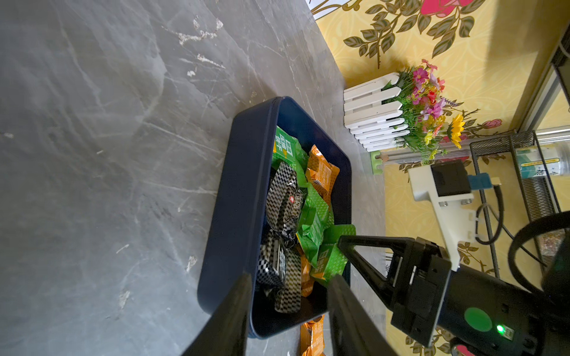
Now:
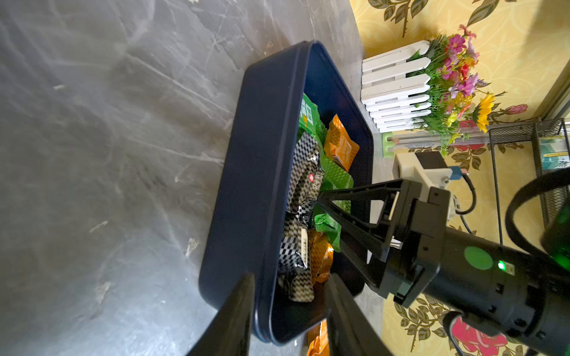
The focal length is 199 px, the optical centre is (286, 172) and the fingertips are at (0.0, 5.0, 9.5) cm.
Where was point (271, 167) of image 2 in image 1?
[251, 197]
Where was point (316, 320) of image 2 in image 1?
[301, 324]
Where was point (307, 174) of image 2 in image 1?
[288, 197]
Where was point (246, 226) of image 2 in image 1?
[234, 244]
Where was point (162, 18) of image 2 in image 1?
[168, 92]
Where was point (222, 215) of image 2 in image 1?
[216, 236]
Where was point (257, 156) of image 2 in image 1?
[241, 188]
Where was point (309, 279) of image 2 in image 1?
[294, 293]
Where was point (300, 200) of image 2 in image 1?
[285, 219]
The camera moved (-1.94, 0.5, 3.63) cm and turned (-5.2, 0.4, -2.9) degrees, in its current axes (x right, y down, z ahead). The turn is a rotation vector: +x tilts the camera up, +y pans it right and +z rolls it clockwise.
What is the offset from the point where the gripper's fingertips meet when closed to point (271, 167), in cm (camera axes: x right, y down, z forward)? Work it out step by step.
Same point in image 1: (251, 197)
Lens distortion: small
Corrected for the turn = (251, 197) rotated by (5.2, -0.4, 2.9) degrees = (249, 177)
Disparity in x = 249 − 271 = -22 px
Pixels from centre = 249 − 286 = -37 px
Depth = (focal length × move right − pixels from centre × move ahead) / disparity = (199 × (-1.94) − (-37) × 3.63) / (-22) = (-386.06 − (-134.31)) / (-22) = -251.75 / (-22) = 11.4 cm
Right of the camera = (x − centre x) × depth / focal length = (271 − 286) × 11.4 / 199 = -0.9 cm
Down from the camera = (y − centre y) × depth / focal length = (167 − 172) × 11.4 / 199 = -0.3 cm
From the fingertips = (right, down, depth) − fingertips = (-0.9, -0.3, 11.4) − (0.0, 5.0, 9.5) = (-0.9, -5.3, 1.9) cm
Is that point where the fingertips would close? no
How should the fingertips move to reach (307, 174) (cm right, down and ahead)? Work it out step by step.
Same point in image 1: (288, 197)
Lens distortion: small
Corrected for the turn = (288, 197) rotated by (5.2, -0.4, 2.9) degrees = (286, 179)
Disparity in x = 286 − 307 = -21 px
Pixels from centre = 286 − 286 = 0 px
Depth = (focal length × move right − pixels from centre × move ahead) / disparity = (199 × (-1.94) − 0 × 3.63) / (-21) = (-386.06 − 0) / (-21) = -386.06 / (-21) = 18.4 cm
Right of the camera = (x − centre x) × depth / focal length = (307 − 286) × 18.4 / 199 = 1.9 cm
Down from the camera = (y − centre y) × depth / focal length = (174 − 172) × 18.4 / 199 = 0.2 cm
From the fingertips = (right, down, depth) − fingertips = (1.9, 0.2, 18.4) − (0.0, 5.0, 9.5) = (1.9, -4.8, 8.9) cm
Is that point where the fingertips would close? no
